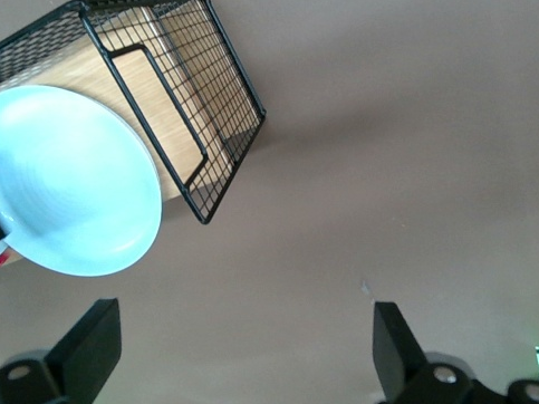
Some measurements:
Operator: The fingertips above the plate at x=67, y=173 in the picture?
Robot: No.
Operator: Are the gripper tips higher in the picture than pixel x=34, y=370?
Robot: Yes.
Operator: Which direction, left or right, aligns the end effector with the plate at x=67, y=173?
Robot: Left, I think.
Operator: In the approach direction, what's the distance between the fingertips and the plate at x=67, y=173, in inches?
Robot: About 9.2 inches.
